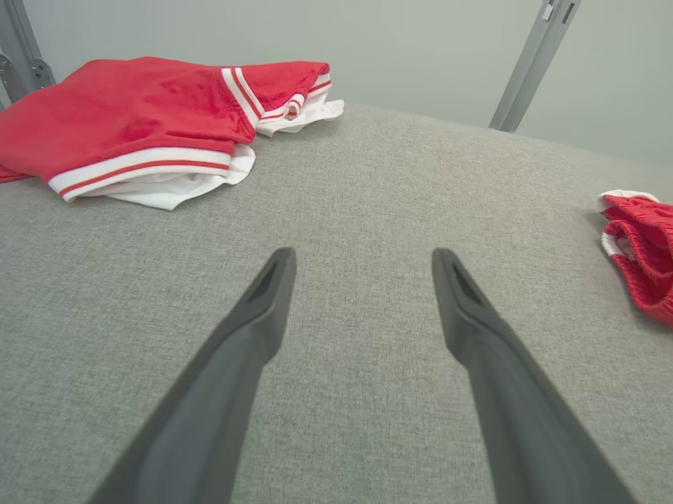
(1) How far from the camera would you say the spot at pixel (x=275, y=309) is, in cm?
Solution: About 8.9 centimetres.
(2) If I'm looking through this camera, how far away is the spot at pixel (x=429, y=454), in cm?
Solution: About 15.0 centimetres.
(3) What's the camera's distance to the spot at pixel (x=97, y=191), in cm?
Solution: About 22.0 centimetres.
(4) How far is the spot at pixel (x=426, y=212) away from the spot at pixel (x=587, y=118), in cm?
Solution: About 69.4 centimetres.
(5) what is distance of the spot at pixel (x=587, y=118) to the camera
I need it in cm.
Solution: About 69.0 centimetres.
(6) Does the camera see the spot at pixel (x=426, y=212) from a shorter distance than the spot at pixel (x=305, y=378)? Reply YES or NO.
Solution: NO.
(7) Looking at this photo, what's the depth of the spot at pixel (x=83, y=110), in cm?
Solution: About 28.2 centimetres.
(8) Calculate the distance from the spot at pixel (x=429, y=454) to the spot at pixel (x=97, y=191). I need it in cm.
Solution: About 24.1 centimetres.
